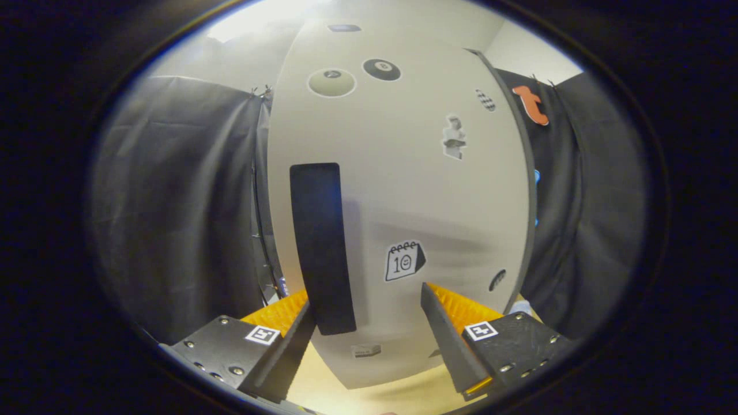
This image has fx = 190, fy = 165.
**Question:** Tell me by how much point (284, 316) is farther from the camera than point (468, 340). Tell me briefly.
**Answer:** Looks like 2.9 cm.

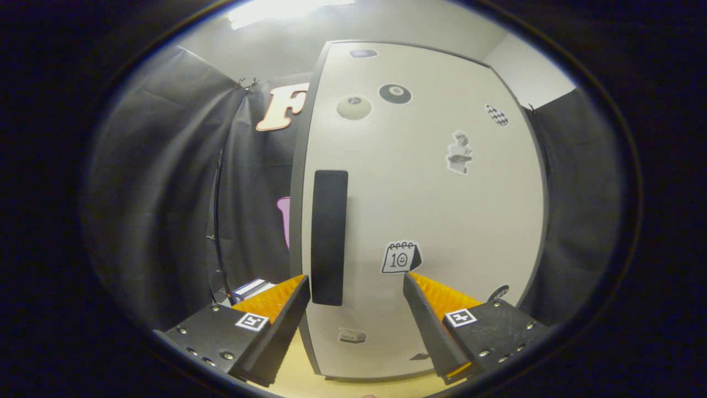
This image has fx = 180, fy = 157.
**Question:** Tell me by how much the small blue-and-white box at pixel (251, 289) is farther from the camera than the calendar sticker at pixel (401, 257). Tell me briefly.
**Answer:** Looks like 25.8 cm.

